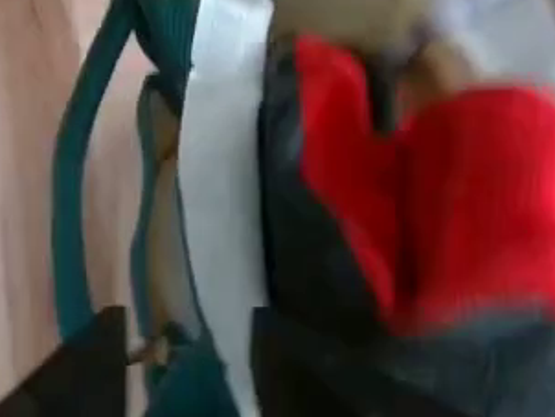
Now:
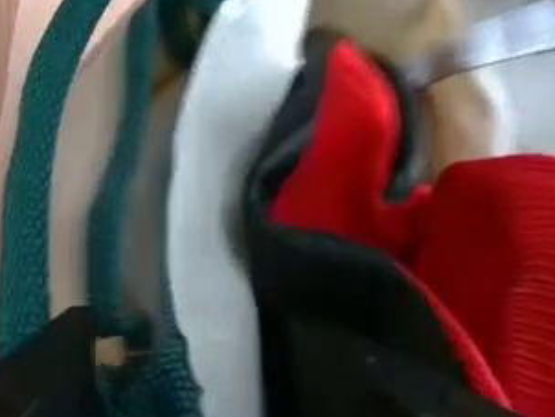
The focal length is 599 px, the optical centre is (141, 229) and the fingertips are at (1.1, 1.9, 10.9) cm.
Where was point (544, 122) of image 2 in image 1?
[525, 52]
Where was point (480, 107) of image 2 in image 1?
[459, 56]
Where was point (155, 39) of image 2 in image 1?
[159, 113]
